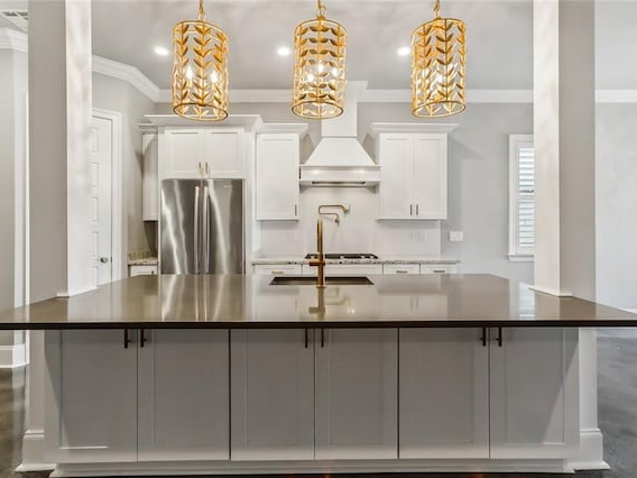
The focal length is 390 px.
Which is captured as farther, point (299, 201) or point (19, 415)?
point (299, 201)

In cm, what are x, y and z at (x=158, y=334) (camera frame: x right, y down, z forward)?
(-77, 46, 186)

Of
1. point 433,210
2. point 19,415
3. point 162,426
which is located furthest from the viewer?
point 433,210

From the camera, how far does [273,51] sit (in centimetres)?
371

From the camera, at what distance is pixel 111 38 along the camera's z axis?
3466 millimetres

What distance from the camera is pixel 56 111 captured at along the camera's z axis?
1.99 meters

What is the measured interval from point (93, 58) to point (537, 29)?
3812 mm

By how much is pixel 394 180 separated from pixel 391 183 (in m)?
0.04

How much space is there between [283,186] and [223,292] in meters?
2.52

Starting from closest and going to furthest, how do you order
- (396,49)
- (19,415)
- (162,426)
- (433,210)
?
(162,426), (19,415), (396,49), (433,210)

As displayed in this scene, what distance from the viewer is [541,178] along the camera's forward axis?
2.17 metres

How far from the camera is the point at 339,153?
4.40 meters

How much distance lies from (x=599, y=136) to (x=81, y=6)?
5567mm

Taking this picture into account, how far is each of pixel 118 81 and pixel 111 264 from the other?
1.90m

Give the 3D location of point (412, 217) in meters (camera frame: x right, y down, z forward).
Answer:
(1.06, -0.25, 4.45)

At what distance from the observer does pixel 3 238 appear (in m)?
3.50

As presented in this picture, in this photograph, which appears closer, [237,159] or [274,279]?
[274,279]

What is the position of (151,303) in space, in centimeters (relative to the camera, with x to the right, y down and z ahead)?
(-74, 29, 173)

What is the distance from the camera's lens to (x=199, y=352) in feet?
6.15

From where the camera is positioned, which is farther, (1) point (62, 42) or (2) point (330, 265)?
(2) point (330, 265)

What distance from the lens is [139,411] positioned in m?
1.85

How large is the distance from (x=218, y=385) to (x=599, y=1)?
3864mm

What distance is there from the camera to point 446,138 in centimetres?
457
